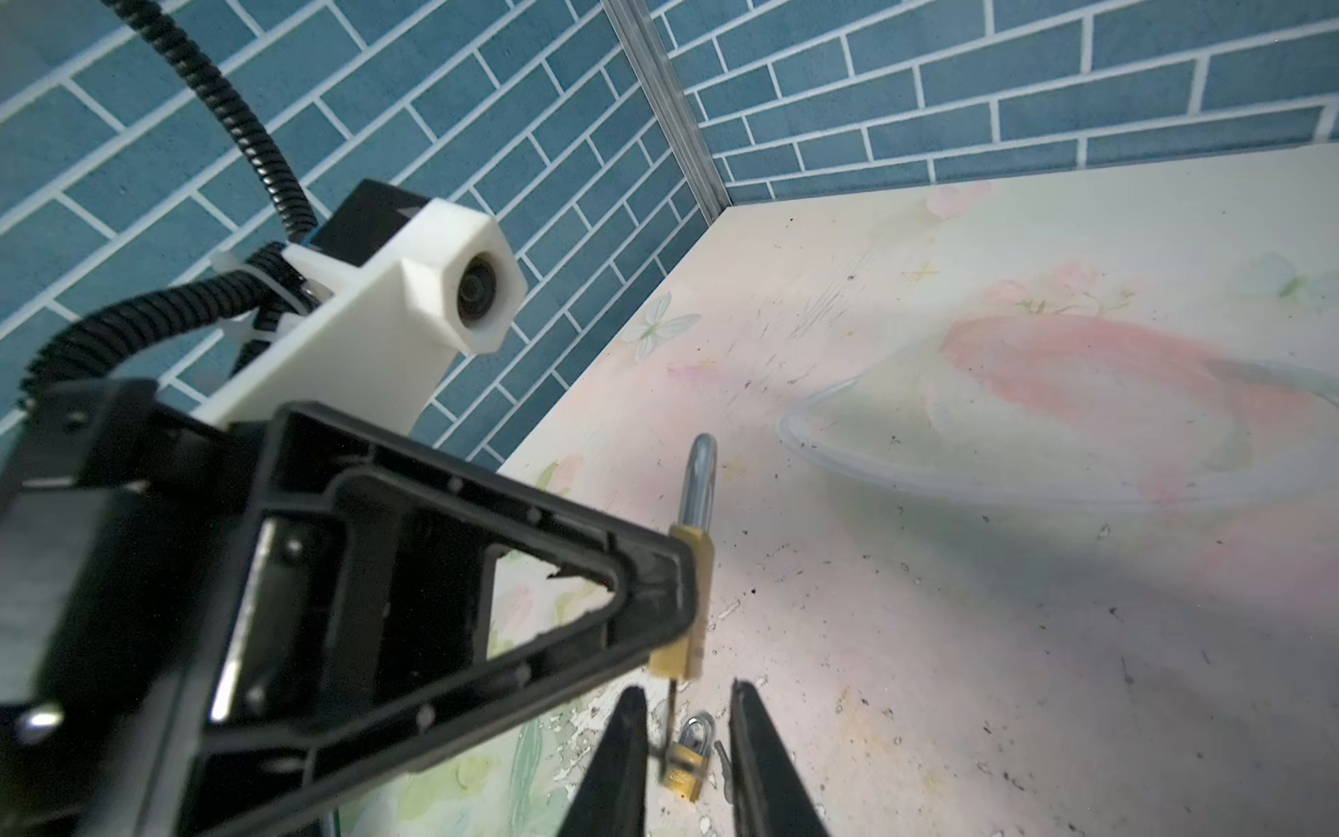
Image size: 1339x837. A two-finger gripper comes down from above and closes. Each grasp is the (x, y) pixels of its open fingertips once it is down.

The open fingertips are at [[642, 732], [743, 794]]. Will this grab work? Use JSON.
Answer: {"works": true}

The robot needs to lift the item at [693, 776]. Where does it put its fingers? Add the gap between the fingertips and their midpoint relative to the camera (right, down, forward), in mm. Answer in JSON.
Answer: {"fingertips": [[652, 753], [721, 792]], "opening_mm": 47, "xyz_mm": [2, 167, 252]}

